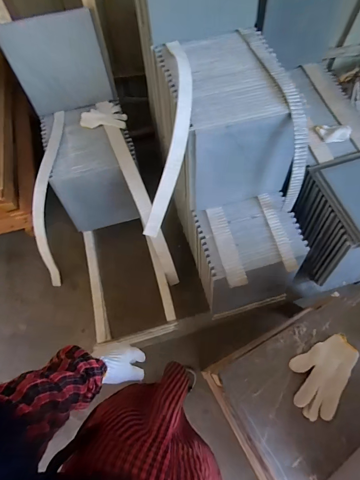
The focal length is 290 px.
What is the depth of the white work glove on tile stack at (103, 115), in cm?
111.9
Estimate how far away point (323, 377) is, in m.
0.593
